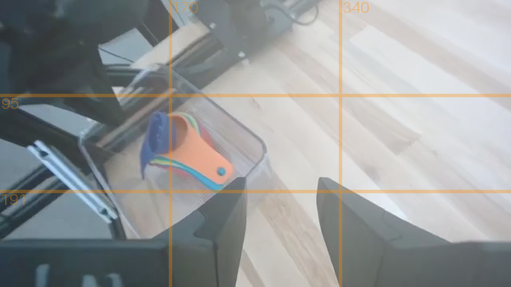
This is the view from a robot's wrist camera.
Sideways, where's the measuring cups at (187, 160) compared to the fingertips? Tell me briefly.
Roughly 4 inches left.
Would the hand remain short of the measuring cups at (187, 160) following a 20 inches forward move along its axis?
No.
